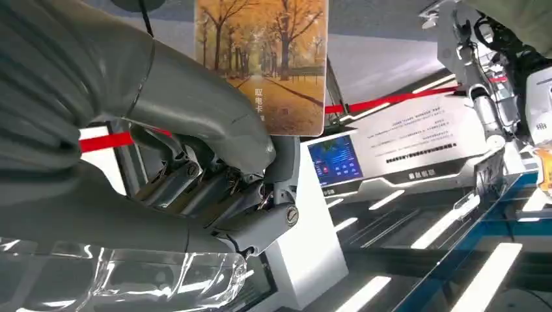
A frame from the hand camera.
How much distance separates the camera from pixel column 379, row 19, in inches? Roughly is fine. 107 in
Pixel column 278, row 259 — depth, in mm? 3448 mm
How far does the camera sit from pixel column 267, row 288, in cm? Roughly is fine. 374 cm
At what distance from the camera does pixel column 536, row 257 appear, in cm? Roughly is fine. 269 cm
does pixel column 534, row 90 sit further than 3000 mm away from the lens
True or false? false
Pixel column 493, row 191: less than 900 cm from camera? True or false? true
